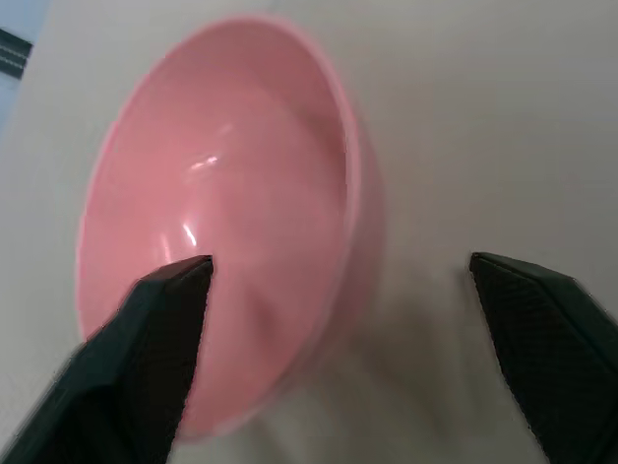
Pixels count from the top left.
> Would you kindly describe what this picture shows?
The picture is a slightly blurry view from a gripper, whose two dark fingers reach in from the bottom corners, with a glossy, empty pink bowl resting on a pale greyish surface.
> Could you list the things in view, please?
In view are a pink bowl, a pale surface, two dark gripper fingers, and a bluish area with a dark striped detail in the top left corner.
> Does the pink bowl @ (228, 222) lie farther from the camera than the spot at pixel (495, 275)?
Yes
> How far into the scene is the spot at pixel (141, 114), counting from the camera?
The spot at pixel (141, 114) sits about 17.6 centimetres away.
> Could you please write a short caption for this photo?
An empty pink bowl on a pale surface, seen between dark gripper fingers.
